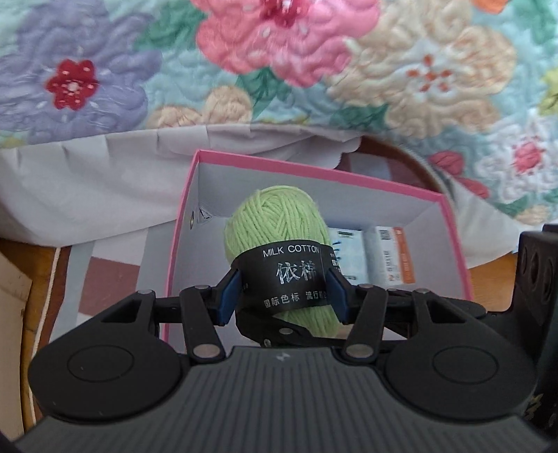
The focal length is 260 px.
Looking at the point at (440,231) and the point at (285,23), the one further back is the point at (440,231).
The distance between the lens and the point at (439,215) is 24.3 cm.
In this image, the depth of the point at (143,358) is roughly 5.2 cm.
